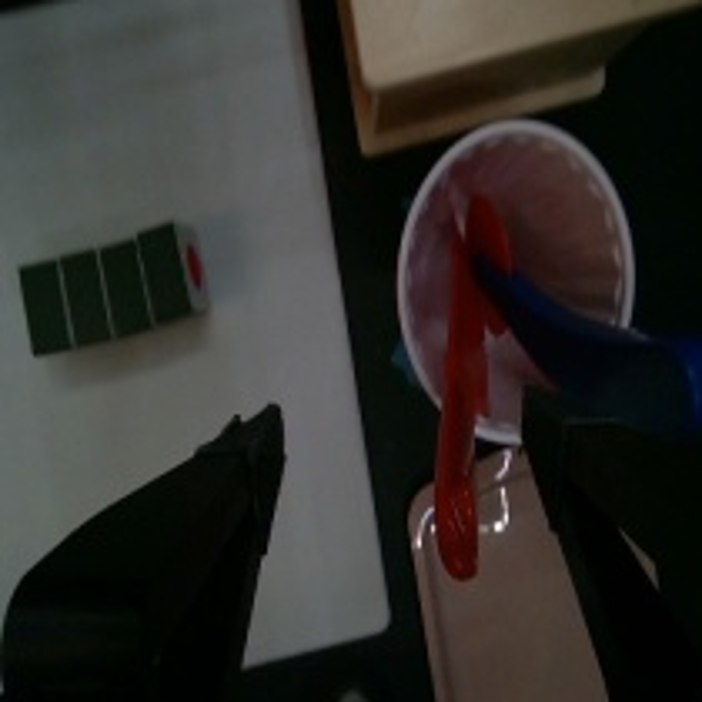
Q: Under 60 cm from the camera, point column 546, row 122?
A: yes
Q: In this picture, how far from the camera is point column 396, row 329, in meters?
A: Around 0.317 m.
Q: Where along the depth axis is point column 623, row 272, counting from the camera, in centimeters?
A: Around 23.2 cm.
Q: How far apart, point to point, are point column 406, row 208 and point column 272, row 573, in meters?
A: Estimated: 0.188 m.
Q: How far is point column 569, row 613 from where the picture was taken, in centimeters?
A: Approximately 33.8 cm.
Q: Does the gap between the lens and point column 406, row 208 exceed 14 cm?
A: yes
